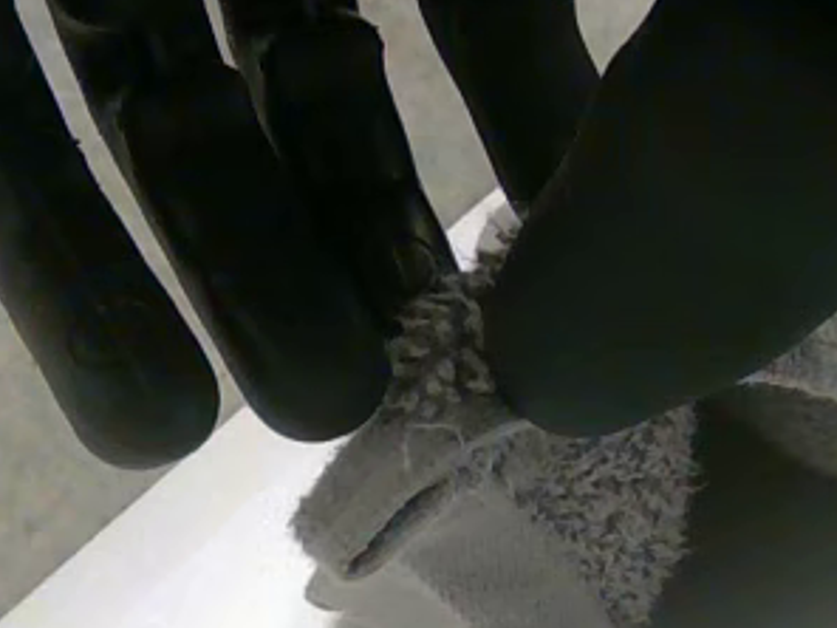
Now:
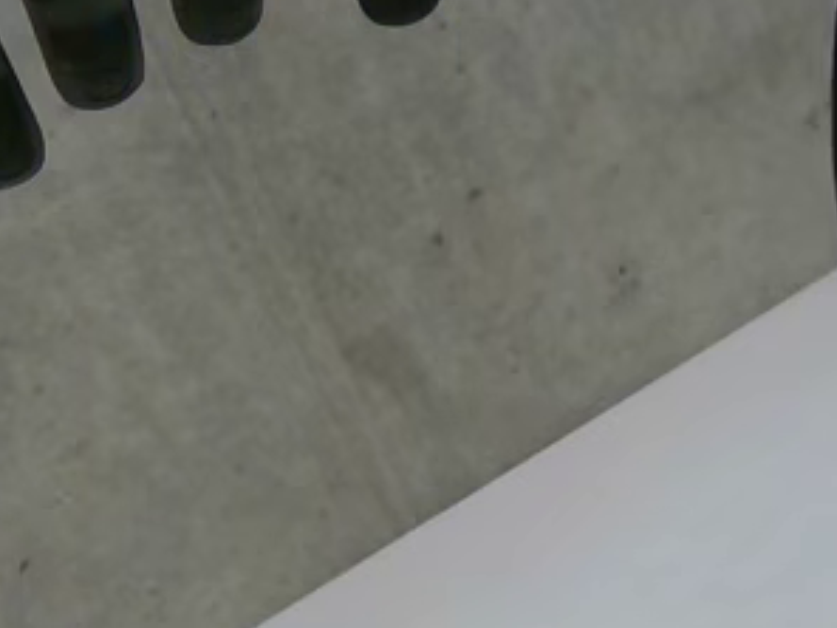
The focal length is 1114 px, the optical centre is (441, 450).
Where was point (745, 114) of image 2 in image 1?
out of view
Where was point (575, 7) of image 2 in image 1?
out of view
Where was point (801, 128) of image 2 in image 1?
out of view
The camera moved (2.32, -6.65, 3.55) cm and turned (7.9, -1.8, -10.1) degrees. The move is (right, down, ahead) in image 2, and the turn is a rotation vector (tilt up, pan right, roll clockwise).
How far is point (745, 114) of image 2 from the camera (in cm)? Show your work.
Same point in image 1: out of view, so can't triangulate
Depth ≈ 78.8 cm
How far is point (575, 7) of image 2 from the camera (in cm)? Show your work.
Same point in image 1: out of view, so can't triangulate
Depth ≈ 73.0 cm
